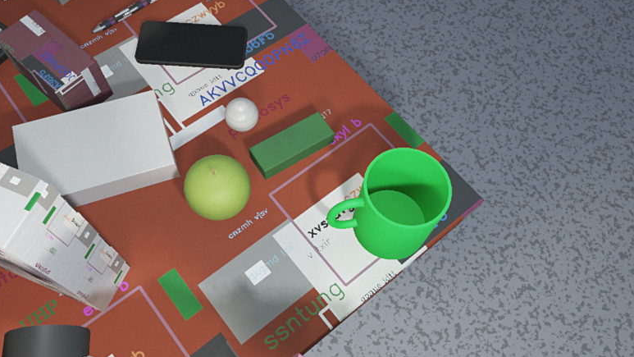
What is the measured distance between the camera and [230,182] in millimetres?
583

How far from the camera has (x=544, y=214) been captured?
1.466m

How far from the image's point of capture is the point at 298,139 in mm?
657

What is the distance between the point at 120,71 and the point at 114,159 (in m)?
0.158

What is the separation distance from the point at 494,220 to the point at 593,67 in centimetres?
66.3

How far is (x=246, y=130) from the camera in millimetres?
672

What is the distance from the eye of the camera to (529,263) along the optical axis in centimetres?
140.2

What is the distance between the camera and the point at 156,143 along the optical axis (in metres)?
0.632

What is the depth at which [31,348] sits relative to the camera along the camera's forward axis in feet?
1.189

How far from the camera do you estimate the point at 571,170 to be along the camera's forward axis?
1531 mm

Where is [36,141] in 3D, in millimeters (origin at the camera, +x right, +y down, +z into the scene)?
(-330, -43, 625)

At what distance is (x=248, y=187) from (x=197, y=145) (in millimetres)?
115

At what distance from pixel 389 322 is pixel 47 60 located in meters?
0.985

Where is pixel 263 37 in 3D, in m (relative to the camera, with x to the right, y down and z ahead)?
(-0.076, -0.200, 0.755)

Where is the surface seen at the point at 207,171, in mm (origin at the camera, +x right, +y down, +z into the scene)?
(-120, -7, 583)

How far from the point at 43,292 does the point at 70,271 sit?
0.142m

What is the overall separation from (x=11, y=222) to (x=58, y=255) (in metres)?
0.073

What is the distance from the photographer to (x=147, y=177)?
0.629m
